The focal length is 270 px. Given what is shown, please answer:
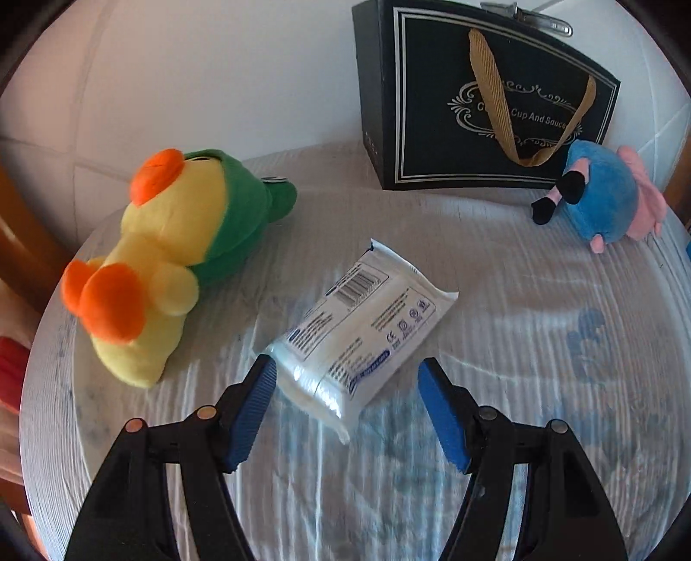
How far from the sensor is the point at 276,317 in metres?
0.17

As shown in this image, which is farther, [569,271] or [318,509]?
[569,271]

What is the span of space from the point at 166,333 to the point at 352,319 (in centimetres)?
11.3

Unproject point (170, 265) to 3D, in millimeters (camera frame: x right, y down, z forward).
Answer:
(-93, -14, 120)

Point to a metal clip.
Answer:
(526, 17)

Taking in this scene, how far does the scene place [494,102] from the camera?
0.437 feet

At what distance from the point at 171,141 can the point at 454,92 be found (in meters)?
0.33

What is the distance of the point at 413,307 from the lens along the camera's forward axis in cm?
14.8

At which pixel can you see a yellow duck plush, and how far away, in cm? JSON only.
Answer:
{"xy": [172, 260], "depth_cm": 12.7}

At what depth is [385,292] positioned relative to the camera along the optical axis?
153 mm

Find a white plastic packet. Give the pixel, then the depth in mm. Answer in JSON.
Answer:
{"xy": [362, 327], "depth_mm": 141}

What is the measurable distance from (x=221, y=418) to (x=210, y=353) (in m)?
0.10

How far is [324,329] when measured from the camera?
0.14 metres

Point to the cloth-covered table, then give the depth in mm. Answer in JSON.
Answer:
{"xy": [518, 324], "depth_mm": 153}

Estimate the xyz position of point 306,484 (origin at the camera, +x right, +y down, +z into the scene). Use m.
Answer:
(-0.021, 0.107, 0.117)

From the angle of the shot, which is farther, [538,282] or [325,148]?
[325,148]

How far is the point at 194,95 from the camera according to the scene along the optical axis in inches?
8.29

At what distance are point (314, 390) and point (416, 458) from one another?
6.8 cm

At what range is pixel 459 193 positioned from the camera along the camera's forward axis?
225 mm

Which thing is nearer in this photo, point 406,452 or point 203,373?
point 406,452

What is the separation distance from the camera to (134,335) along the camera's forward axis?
104 mm
